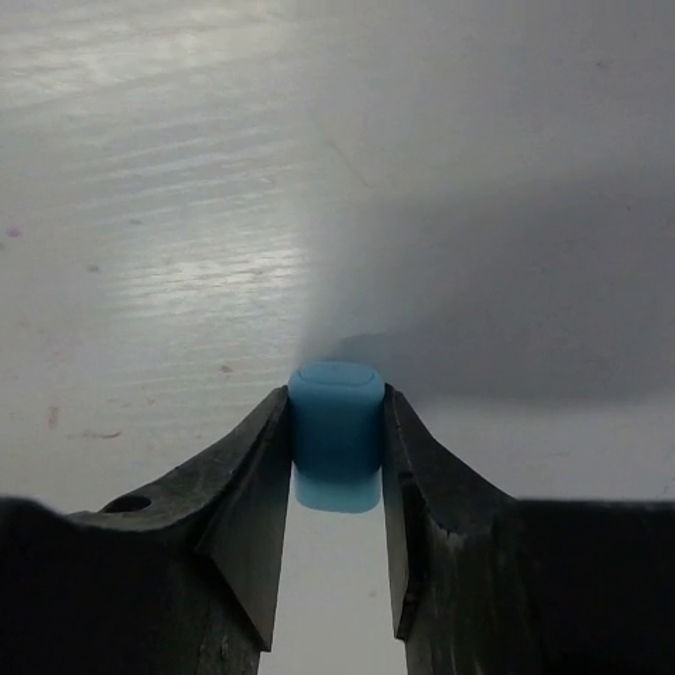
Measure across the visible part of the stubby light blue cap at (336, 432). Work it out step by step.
True size ≈ 4.0 cm
Endpoints: (336, 362), (336, 511)
Apparent size = 511 - 362 = 149 px
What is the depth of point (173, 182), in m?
0.14
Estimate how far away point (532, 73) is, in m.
0.12
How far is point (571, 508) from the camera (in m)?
0.03
